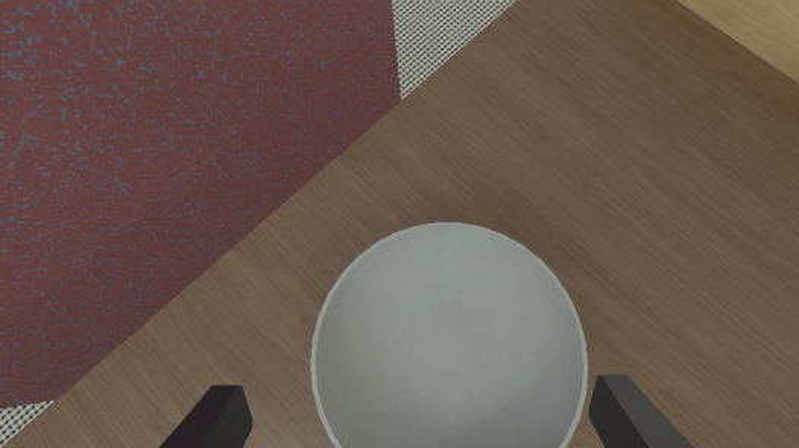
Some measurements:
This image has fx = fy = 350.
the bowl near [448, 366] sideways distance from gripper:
right: 2 cm
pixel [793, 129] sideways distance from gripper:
right: 33 cm
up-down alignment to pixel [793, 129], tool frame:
up: 5 cm
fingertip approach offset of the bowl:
12 cm
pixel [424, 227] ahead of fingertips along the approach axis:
15 cm
